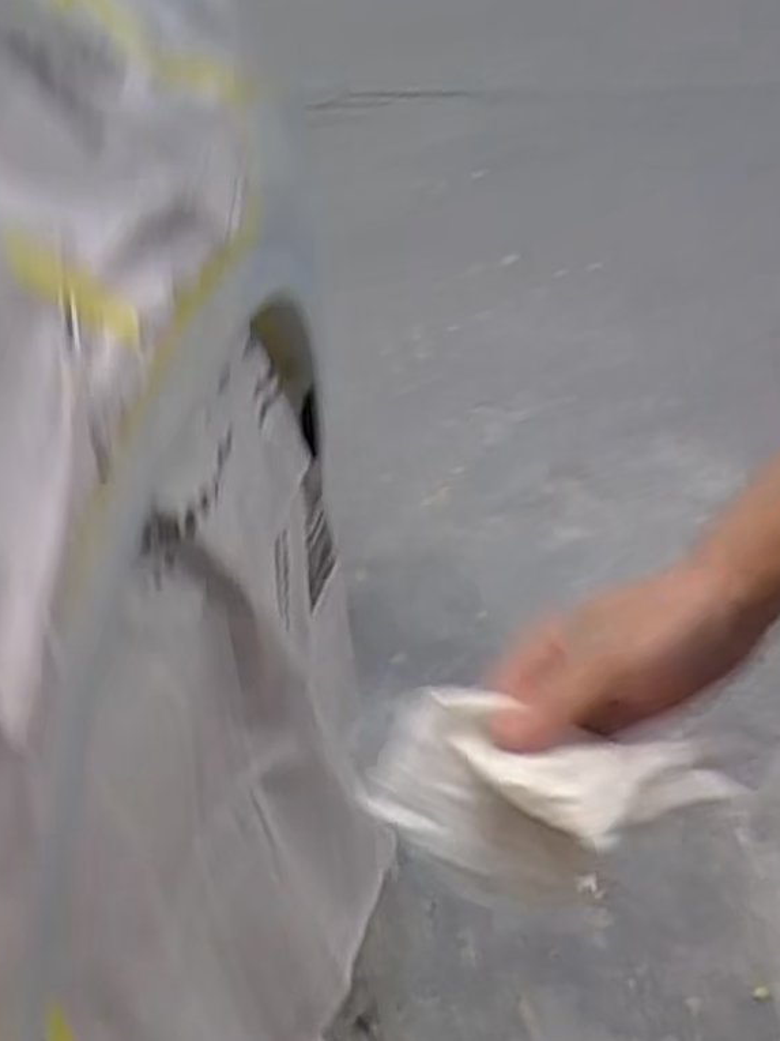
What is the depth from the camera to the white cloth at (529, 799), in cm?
42.0
